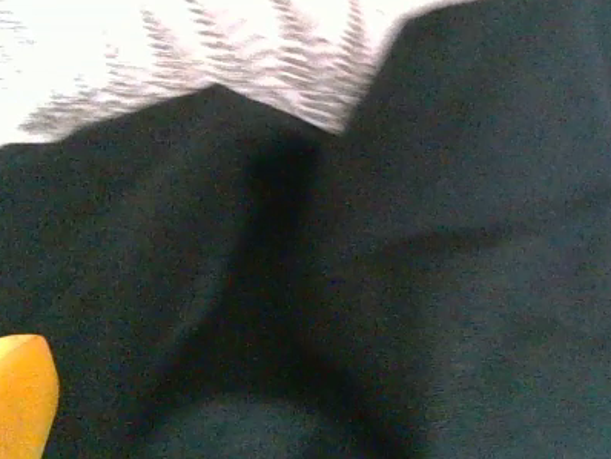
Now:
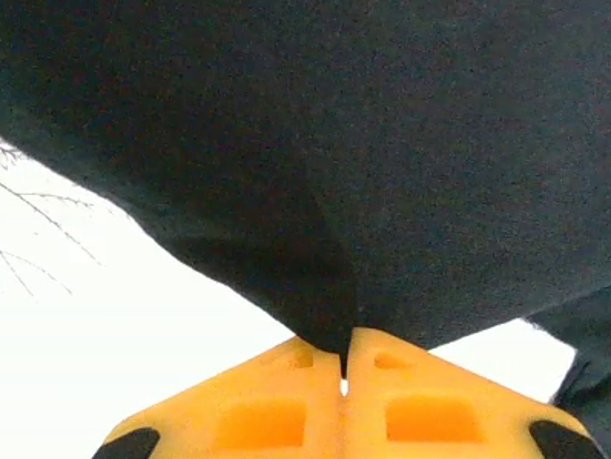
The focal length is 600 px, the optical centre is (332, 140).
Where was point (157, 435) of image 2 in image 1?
on the gripper
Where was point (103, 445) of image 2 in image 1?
on the gripper
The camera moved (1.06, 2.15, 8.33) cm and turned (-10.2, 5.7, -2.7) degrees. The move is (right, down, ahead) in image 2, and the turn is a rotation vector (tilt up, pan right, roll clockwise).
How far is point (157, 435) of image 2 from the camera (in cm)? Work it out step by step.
Same point in image 1: it moves with the camera, so can't triangulate
Estimated depth ≈ 6.3 cm
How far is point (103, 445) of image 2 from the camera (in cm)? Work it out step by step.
Same point in image 1: it moves with the camera, so can't triangulate
Estimated depth ≈ 6.1 cm
